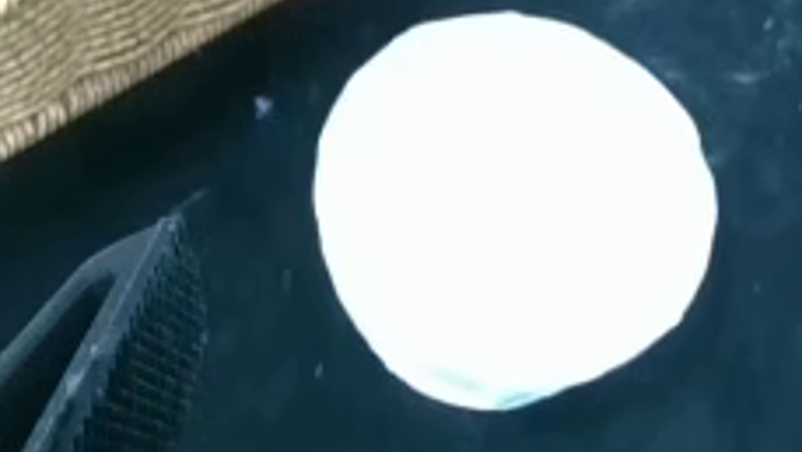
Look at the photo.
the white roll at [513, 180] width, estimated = 104 mm
